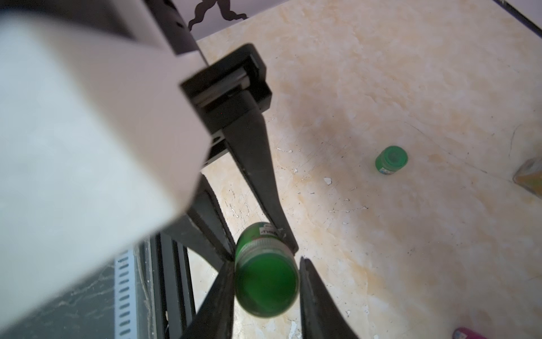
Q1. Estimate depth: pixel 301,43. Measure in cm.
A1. The depth of pixel 301,43 is 43.5 cm.

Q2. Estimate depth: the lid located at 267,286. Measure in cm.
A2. The depth of the lid located at 267,286 is 9.0 cm.

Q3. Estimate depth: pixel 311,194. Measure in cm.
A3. The depth of pixel 311,194 is 31.6 cm.

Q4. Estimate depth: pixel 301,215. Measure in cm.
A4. The depth of pixel 301,215 is 30.7 cm.

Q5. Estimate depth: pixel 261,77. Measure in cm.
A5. The depth of pixel 261,77 is 9.9 cm.

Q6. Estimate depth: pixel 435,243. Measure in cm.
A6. The depth of pixel 435,243 is 26.3 cm.

